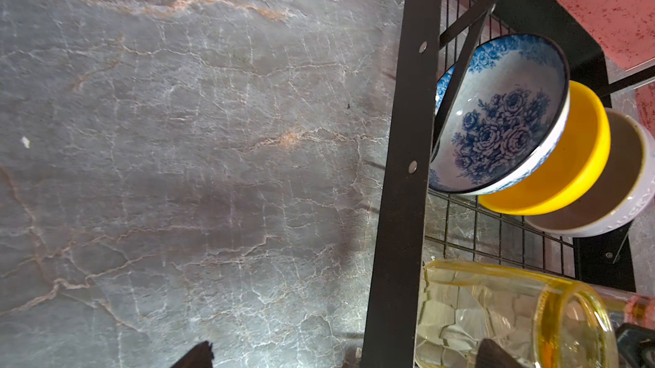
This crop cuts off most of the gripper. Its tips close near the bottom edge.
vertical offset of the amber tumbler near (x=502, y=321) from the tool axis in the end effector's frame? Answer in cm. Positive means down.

+2.8

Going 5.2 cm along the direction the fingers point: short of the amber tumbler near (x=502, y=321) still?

no

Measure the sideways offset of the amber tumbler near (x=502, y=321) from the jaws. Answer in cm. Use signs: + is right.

+8.5

